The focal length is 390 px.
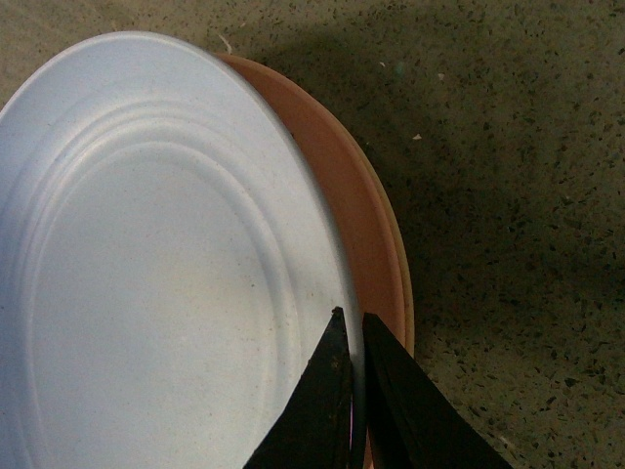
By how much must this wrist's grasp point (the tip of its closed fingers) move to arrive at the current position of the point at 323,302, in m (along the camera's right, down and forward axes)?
(-0.005, -0.004, 0.015)

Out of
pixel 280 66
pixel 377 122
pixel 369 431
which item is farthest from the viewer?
pixel 280 66

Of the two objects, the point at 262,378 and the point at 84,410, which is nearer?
the point at 262,378

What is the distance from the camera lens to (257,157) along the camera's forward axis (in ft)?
0.404

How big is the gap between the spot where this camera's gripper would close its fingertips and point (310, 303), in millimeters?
21

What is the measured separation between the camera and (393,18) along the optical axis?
159 millimetres

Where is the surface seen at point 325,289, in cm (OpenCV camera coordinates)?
(0.4, 1.5, 11.4)

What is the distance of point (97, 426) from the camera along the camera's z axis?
156 mm

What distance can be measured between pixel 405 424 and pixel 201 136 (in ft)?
0.377

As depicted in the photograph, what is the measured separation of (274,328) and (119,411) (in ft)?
0.260

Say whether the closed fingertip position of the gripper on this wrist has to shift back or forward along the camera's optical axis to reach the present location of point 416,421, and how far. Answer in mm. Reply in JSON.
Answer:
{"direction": "back", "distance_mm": 35}

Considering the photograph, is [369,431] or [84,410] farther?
[84,410]

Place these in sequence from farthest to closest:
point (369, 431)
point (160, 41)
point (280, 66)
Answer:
point (280, 66) → point (160, 41) → point (369, 431)

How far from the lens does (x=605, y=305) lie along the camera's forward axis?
12.1cm

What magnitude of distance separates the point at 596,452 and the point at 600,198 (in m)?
0.079

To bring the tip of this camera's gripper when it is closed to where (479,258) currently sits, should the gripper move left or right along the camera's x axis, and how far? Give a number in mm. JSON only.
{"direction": "right", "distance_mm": 51}

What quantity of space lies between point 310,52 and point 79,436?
0.192 meters

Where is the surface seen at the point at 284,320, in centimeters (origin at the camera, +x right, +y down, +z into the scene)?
(-0.9, 2.6, 12.3)

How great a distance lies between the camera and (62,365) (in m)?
0.170

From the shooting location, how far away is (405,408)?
0.221ft

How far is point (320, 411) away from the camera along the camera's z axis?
6.7cm

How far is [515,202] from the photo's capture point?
5.27 inches

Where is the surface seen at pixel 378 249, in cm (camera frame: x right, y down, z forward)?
(2.1, 0.3, 12.5)

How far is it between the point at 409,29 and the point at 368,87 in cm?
2.7

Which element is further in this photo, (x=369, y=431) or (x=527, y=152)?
(x=527, y=152)

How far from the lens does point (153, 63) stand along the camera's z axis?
133 mm

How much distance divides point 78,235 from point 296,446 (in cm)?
15.5
